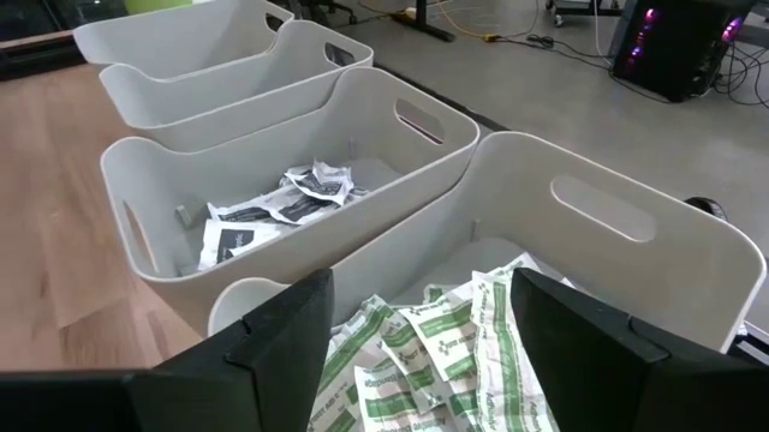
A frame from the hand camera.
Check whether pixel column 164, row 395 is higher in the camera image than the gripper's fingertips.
no

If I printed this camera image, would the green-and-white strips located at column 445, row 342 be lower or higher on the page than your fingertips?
lower

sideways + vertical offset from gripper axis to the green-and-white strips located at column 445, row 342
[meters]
right by 0.011 meters, down by 0.050 meters

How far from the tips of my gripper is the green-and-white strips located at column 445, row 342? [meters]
0.063 meters

